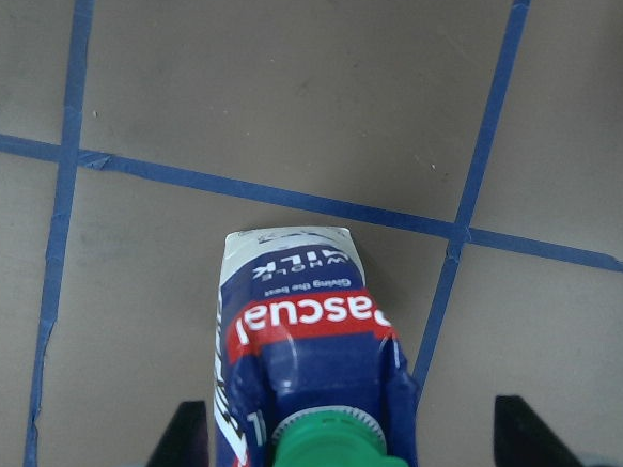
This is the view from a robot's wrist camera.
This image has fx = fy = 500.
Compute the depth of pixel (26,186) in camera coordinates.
~28.3cm
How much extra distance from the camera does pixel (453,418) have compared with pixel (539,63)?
~4.9cm
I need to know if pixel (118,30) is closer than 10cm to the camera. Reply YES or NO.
NO
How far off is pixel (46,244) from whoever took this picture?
~29.1cm
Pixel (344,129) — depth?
~29.0cm
